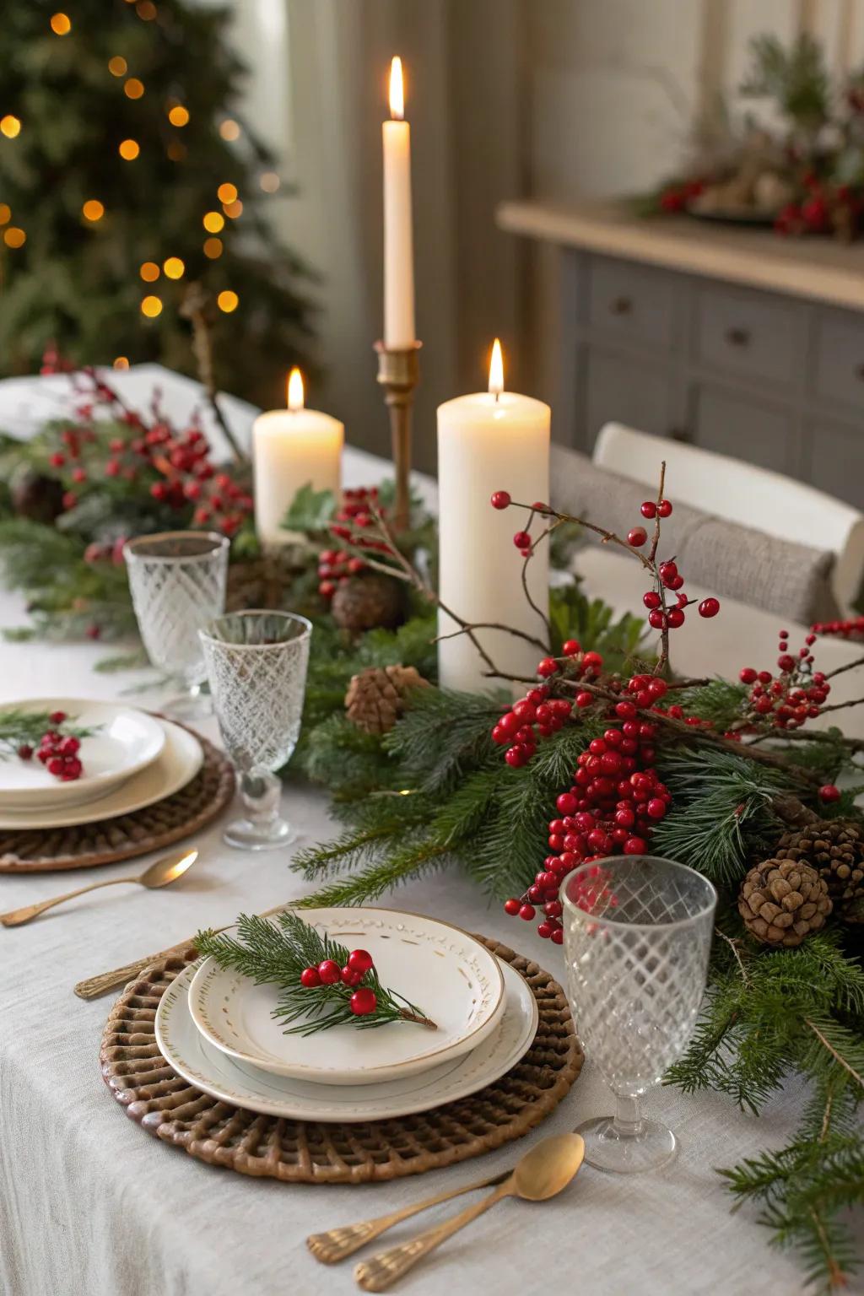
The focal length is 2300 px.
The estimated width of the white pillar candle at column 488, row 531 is 0.08m.
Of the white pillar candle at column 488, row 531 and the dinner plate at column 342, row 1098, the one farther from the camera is the white pillar candle.
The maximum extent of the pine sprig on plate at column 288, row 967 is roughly 0.18m.
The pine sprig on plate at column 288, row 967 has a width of 0.07m.
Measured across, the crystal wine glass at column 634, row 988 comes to 0.09m.
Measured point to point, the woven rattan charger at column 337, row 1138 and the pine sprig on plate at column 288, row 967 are 0.15m apart.
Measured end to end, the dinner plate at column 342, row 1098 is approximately 0.24m.
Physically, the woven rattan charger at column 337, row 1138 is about 0.29m in length.
